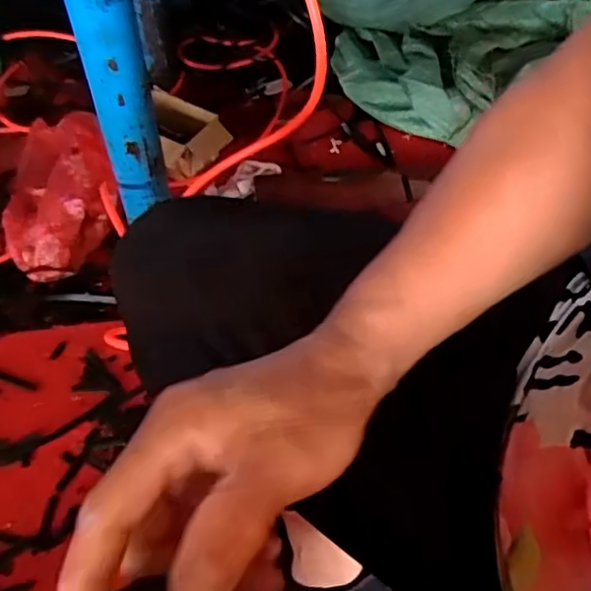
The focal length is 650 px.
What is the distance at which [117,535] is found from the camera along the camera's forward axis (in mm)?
212

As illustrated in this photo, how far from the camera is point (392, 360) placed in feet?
0.830

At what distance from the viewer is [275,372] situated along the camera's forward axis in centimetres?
23.4

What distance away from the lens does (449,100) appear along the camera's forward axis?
0.988 meters

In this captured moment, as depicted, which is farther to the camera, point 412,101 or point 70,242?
point 412,101

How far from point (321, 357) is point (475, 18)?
3.257 feet

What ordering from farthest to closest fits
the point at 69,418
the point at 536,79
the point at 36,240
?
the point at 36,240
the point at 69,418
the point at 536,79

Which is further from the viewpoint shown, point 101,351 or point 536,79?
point 101,351

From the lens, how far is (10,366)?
80.9 cm

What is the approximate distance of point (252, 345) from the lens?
37.4 centimetres

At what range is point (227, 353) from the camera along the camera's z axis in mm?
375

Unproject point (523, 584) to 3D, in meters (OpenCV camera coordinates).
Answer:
(0.084, 0.104, 0.249)

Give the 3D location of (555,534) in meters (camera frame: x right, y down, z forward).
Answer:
(0.096, 0.087, 0.249)

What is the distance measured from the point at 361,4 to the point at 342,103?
17.4 centimetres

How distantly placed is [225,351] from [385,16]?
0.912 meters

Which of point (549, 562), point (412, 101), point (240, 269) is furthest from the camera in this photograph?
point (412, 101)

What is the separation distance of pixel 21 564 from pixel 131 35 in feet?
1.740

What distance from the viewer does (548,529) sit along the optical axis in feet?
0.826

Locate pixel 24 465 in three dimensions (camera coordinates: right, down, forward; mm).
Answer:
(-291, 178, 744)

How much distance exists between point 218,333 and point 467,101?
2.466 feet

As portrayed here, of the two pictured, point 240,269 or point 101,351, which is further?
point 101,351

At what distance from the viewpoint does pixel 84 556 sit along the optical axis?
209 mm

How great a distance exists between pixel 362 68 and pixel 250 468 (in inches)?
39.18
